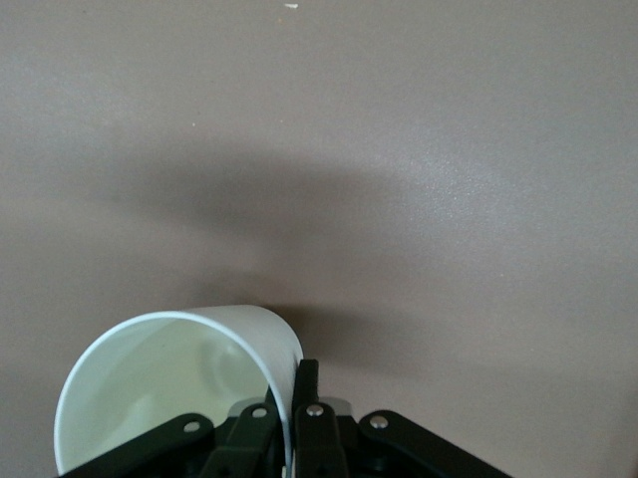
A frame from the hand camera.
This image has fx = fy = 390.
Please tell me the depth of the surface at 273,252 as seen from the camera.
19 cm.
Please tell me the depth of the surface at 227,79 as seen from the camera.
19 cm.
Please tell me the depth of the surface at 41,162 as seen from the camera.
20 cm.
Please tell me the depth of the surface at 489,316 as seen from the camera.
19 cm.
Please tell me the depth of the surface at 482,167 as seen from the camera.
18 cm.
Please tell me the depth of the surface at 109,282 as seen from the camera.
20 cm.
